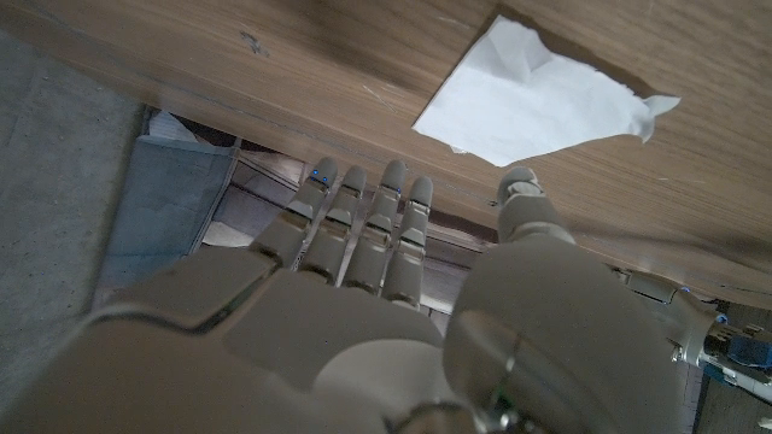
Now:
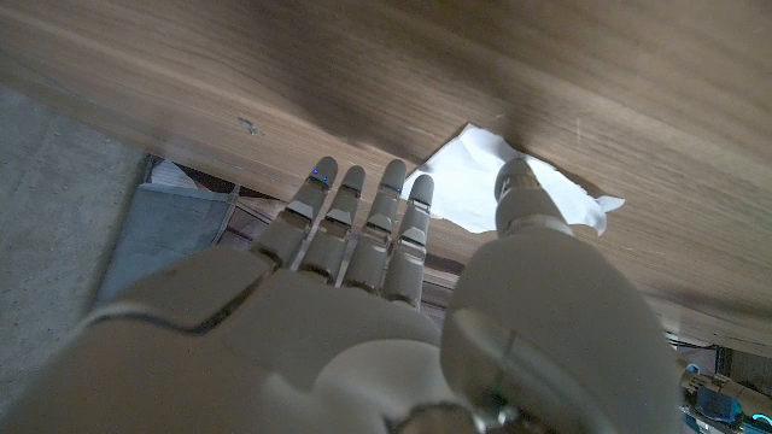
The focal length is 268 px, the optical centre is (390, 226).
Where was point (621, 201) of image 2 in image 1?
[676, 101]
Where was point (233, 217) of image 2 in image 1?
[236, 172]
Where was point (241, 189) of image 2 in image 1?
[243, 143]
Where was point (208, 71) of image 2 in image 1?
out of view
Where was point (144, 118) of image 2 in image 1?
[136, 49]
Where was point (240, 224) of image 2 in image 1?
[243, 179]
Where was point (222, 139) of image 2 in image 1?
[222, 69]
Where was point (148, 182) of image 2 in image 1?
[147, 135]
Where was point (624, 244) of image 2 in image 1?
[659, 172]
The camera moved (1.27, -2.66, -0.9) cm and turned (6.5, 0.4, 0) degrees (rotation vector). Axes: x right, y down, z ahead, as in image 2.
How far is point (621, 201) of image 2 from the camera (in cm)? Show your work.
In image 1: (676, 101)
Lens distortion: small, but non-square pixels can throw off triangulation
Depth ≈ 14.8 cm
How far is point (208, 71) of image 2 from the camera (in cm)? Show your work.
In image 1: out of view, so can't triangulate
Depth ≈ 15.8 cm
